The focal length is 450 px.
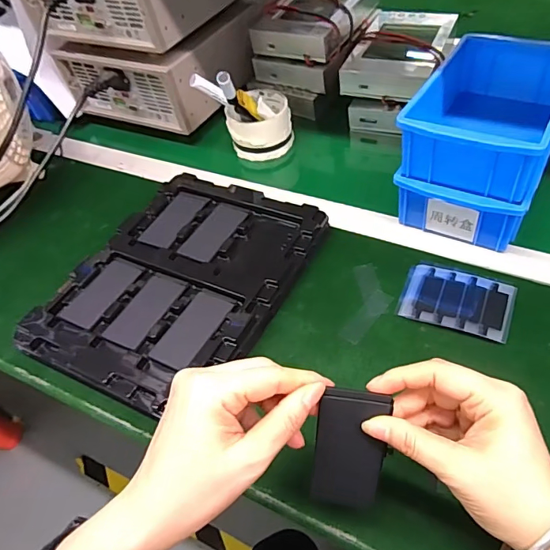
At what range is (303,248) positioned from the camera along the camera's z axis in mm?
485

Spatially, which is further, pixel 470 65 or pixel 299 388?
pixel 470 65

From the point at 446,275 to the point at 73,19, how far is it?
1.954ft

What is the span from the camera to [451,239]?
47.8 centimetres

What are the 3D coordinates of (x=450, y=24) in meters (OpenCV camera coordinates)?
(0.265, -0.365, 0.684)

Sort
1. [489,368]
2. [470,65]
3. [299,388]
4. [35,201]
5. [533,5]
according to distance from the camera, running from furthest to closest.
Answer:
[533,5] → [35,201] → [470,65] → [489,368] → [299,388]

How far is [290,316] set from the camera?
451 millimetres

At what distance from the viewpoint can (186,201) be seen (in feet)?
1.846

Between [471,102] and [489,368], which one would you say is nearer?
[489,368]

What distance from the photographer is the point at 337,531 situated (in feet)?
0.998

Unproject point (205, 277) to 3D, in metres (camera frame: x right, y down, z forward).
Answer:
(-0.070, 0.007, 0.479)

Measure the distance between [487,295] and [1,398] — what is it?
1.434 metres

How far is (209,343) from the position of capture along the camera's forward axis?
16.26 inches

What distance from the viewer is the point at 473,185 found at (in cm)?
42.5

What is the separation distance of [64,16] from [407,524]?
733 millimetres

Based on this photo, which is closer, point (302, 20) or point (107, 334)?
point (107, 334)

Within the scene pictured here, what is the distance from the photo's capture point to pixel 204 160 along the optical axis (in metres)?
0.715

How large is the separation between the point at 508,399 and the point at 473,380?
2.0 centimetres

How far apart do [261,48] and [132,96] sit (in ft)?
0.659

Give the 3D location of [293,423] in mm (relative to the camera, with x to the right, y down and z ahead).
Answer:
(11, 85, 244)

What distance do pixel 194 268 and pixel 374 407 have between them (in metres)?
0.286

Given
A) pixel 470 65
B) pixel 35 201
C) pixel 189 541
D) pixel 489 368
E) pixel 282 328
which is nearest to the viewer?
pixel 489 368

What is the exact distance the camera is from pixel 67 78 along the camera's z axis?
73.9 cm
